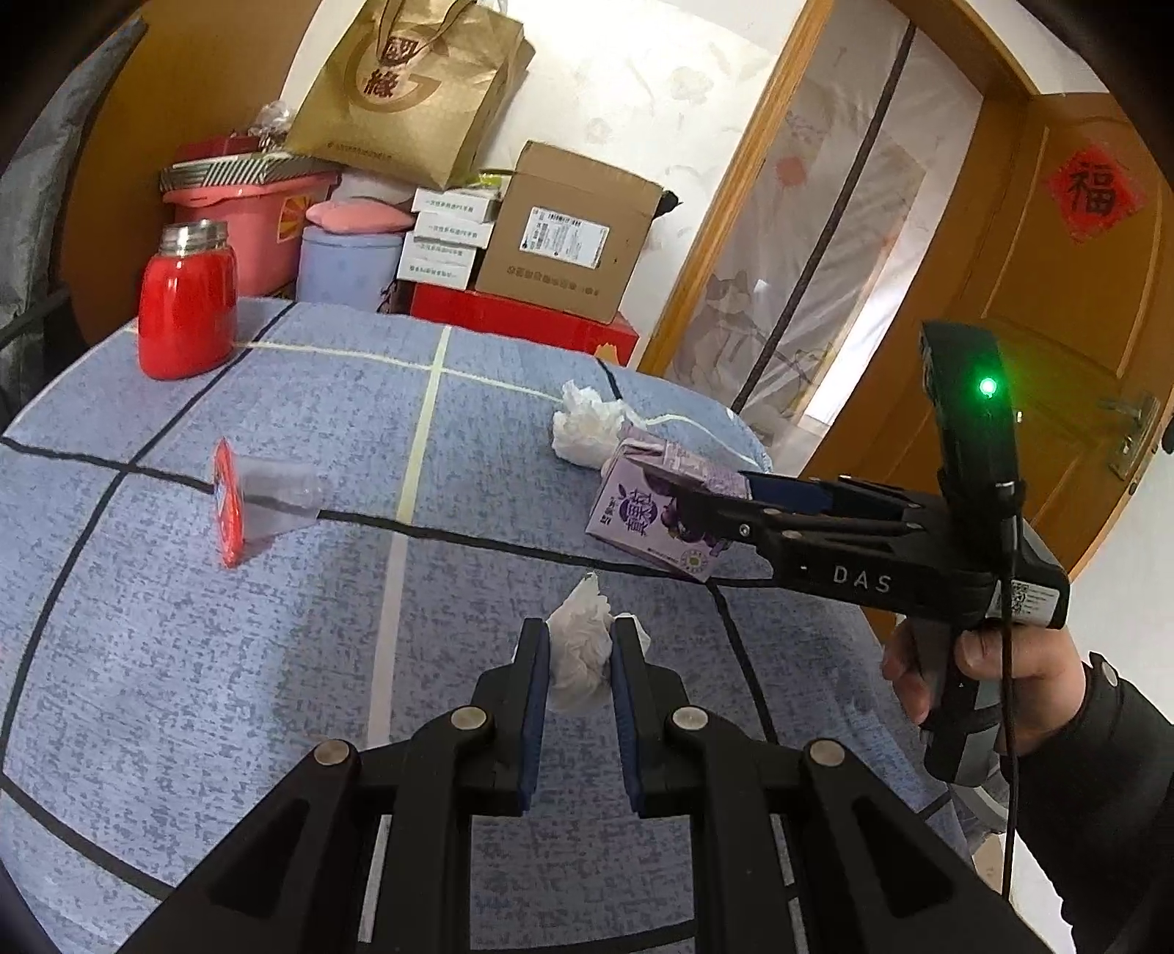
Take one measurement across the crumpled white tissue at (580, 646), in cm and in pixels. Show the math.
True size ≈ 4.0 cm
Edge pixels: (580, 580), (580, 714)
Size in the image = 714 - 580 = 134 px
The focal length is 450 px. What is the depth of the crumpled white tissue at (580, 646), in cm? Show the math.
Distance from the camera = focal length × true size / size in the image = 450 × 4.0 / 134 = 13.4 cm
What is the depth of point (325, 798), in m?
0.053
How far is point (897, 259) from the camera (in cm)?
101.4
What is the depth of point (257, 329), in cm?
27.2
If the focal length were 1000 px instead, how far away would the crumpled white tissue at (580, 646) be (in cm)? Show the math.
Distance from the camera = focal length × true size / size in the image = 1000 × 4.0 / 134 = 29.9 cm
